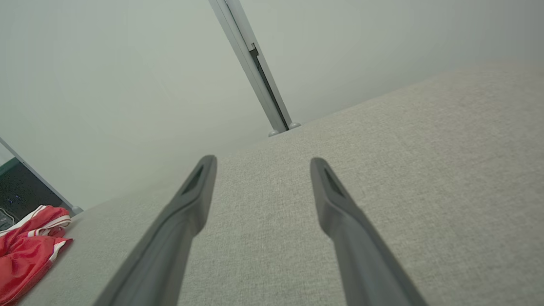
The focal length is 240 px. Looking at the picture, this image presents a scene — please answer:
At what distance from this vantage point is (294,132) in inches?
16.92

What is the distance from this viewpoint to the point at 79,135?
2.667 ft

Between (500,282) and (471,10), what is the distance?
0.66m

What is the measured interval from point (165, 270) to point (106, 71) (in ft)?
2.70

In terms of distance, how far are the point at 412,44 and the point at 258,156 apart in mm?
506

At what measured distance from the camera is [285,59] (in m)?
0.64

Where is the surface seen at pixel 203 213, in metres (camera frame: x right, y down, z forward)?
(-0.024, 0.021, 0.083)

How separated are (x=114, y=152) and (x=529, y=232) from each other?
3.319ft

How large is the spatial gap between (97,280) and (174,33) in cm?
57.7

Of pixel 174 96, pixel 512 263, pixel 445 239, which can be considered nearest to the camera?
pixel 512 263

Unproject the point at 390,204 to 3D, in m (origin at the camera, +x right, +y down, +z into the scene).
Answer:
(0.107, 0.047, 0.218)

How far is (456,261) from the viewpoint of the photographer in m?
0.16

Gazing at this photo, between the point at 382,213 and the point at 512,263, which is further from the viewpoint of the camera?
the point at 382,213

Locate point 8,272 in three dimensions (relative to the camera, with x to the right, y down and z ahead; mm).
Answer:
(-422, 192, 349)

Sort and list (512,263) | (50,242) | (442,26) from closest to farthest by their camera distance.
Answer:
(512,263) < (50,242) < (442,26)

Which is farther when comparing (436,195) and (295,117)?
(295,117)

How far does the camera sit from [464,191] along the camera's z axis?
199 millimetres

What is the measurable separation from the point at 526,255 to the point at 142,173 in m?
0.99

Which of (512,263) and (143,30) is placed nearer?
(512,263)

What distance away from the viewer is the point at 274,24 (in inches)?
23.38

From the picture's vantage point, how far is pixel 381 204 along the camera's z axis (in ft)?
0.73

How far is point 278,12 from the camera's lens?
57.9 centimetres

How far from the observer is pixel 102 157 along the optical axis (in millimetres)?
859
